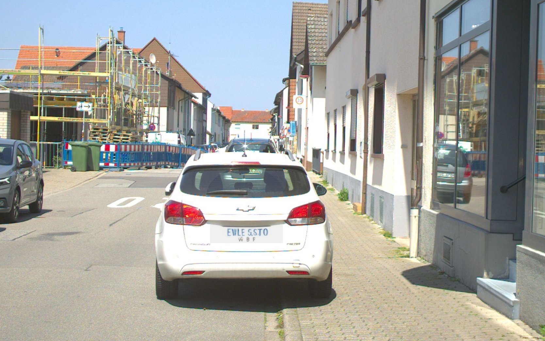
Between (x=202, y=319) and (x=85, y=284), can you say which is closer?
(x=202, y=319)

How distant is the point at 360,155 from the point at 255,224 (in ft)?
59.1

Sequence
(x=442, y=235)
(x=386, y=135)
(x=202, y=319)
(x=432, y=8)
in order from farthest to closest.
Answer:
(x=386, y=135)
(x=432, y=8)
(x=442, y=235)
(x=202, y=319)

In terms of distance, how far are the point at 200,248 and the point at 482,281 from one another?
121 inches

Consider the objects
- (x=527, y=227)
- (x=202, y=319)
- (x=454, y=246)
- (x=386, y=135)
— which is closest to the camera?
(x=202, y=319)

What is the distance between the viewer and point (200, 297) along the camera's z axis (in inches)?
460

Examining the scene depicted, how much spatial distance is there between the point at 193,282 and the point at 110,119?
3827 centimetres

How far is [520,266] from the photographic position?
35.8 ft

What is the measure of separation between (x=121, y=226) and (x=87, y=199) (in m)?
8.26

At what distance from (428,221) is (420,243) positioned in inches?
13.0

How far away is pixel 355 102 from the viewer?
101ft

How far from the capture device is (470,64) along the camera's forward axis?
513 inches

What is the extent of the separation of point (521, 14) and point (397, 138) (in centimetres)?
911

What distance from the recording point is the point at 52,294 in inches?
449

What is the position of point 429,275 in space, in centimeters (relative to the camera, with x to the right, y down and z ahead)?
(187, 124, 1332)

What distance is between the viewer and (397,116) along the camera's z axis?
20.2m

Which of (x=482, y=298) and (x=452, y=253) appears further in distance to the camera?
(x=452, y=253)

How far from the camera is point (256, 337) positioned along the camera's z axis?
9.53m

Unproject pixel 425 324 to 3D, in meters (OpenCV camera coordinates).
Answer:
(1.34, 1.34, 9.81)

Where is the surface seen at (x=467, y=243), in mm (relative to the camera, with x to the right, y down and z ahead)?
(2161, 798, 12406)

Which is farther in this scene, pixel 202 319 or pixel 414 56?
pixel 414 56

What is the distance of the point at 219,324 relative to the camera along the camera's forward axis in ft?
33.0

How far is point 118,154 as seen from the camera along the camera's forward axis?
42.7 metres
